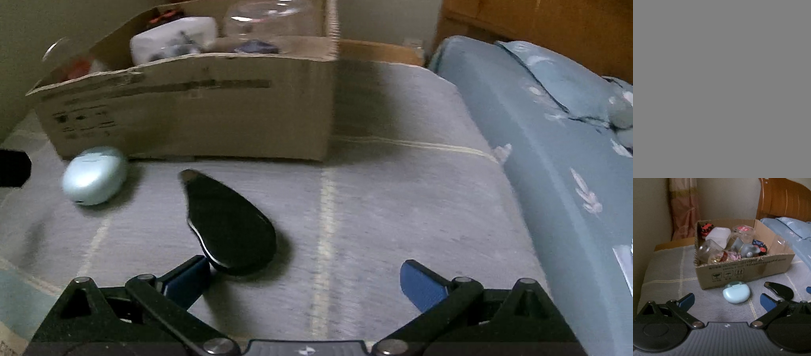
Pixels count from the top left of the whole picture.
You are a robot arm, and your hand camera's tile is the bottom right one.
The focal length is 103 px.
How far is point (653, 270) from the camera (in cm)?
25.1
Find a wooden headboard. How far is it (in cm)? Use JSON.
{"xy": [790, 201], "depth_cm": 89.2}
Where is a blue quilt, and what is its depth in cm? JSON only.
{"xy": [810, 246], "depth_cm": 67.6}
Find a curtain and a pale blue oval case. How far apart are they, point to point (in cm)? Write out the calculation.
Curtain: at (685, 208), depth ≈ 64.5 cm
Pale blue oval case: at (736, 294), depth ≈ 20.4 cm
Gap across the image ≈ 63.9 cm
Depth gap = 64.5 - 20.4 = 44.1 cm
Straight-line distance = sqrt(gap across the image^2 + depth gap^2) = sqrt(63.9^2 + 44.1^2) = 77.6 cm
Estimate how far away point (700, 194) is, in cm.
82.8
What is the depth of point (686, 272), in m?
0.258
